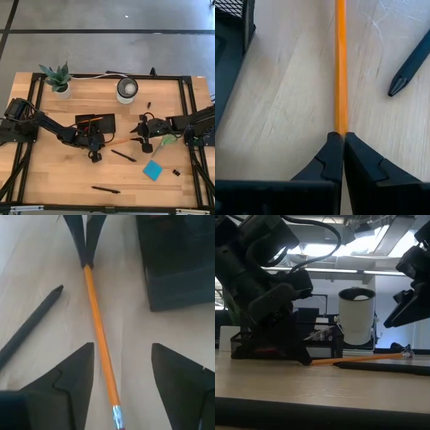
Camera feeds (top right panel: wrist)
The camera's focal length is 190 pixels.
Need to know the nearer one: the spot at column 277, row 56 or the spot at column 358, row 163. the spot at column 358, row 163
What's the depth to the spot at column 246, row 79, in centimeters? 11.4 centimeters
What distance is the orange pencil at column 341, row 66 from the camera at, in centimeters? 11.9 centimeters
Depth reading at the spot at column 306, row 94, in centimeters? 11.6 centimeters
Along the viewing direction, how far away is the spot at column 422, row 166, in centimeters? 10.6 centimeters
how far the spot at column 358, row 163 from the orange pencil at column 341, row 66
[centimeters] 6.6 centimeters
